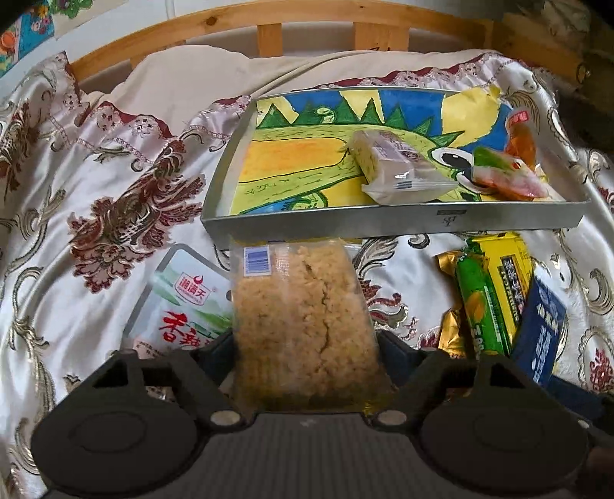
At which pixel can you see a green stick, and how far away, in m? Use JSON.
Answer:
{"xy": [479, 307], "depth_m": 0.149}

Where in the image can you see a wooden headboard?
(268, 23)

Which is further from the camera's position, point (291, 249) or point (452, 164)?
point (452, 164)

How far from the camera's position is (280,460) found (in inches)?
1.83

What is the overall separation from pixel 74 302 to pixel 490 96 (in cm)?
54.0

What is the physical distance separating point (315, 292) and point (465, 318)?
0.100 meters

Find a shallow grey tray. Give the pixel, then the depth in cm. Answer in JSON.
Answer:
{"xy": [383, 227], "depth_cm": 20.1}

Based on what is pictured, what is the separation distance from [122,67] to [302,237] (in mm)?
557

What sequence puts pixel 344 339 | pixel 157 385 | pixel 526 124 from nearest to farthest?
1. pixel 157 385
2. pixel 344 339
3. pixel 526 124

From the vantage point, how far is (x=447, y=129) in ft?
1.005

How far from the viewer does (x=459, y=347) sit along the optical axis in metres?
0.157

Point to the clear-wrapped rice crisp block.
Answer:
(302, 322)

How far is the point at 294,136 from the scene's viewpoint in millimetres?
318

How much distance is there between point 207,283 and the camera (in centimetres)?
16.2

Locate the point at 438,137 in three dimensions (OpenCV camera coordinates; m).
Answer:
(0.155, -0.156, 0.294)

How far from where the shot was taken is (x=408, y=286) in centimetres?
18.0

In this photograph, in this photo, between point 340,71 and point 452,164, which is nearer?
point 452,164

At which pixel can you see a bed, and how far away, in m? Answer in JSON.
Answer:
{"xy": [77, 230], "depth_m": 0.192}

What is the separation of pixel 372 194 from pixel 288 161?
0.151 meters

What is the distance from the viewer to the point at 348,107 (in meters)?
0.337

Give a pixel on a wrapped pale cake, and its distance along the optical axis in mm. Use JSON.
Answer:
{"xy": [395, 169], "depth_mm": 163}

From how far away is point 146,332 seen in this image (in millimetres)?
132

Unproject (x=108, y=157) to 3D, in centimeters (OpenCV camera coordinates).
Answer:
(-24.8, -13.5, 26.7)
